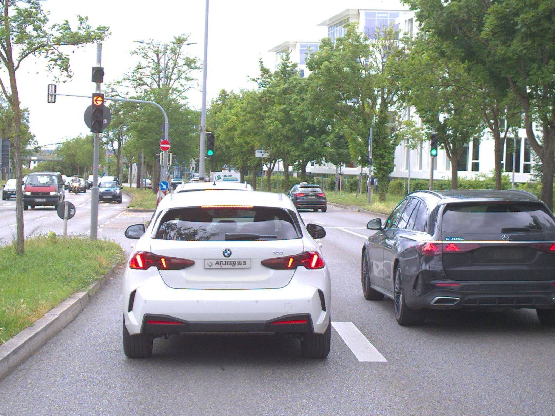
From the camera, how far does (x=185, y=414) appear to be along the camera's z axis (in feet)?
26.0

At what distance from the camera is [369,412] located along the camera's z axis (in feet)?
26.7

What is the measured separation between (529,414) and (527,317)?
10.8 feet

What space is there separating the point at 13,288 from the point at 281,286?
558 cm

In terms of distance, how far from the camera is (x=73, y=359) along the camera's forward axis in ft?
33.8

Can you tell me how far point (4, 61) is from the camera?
19165 mm

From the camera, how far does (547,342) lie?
38.9 feet

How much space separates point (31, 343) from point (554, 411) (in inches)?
177

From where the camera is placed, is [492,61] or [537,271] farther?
[492,61]

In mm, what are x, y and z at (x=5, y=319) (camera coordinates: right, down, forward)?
(-2567, 1047, 11165)

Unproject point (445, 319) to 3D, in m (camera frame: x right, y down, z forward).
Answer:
(1.66, 1.10, 11.83)

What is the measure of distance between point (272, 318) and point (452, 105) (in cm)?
3365

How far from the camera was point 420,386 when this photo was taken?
9266 mm

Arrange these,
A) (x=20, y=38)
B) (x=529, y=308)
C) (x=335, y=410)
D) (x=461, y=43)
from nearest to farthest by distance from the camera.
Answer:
(x=335, y=410)
(x=529, y=308)
(x=20, y=38)
(x=461, y=43)

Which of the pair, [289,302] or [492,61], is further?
[492,61]

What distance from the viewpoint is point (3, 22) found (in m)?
17.5

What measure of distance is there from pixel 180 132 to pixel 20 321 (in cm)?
5646

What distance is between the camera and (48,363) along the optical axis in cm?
1004

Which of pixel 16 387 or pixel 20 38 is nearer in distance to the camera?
pixel 16 387

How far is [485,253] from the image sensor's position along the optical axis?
37.2ft

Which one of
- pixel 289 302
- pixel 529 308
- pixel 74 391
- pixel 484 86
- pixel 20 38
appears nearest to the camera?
pixel 74 391

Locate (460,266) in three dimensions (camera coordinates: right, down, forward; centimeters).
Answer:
(176, 55, 1147)

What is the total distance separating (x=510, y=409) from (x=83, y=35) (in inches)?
471
